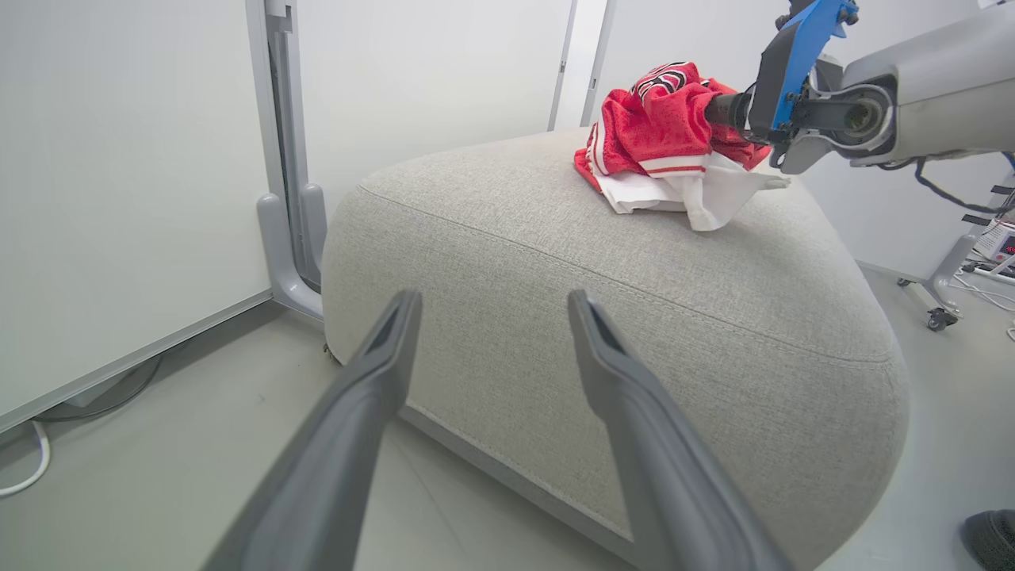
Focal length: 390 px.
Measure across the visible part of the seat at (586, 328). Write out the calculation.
Real span ≈ 51.6 cm
Endpoints: (323, 265), (908, 407)
Apparent span = √((908 − 323)² + (407 − 265)²) = 602 px
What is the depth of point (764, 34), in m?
1.071
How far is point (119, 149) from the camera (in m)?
0.403
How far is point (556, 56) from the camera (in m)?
1.310
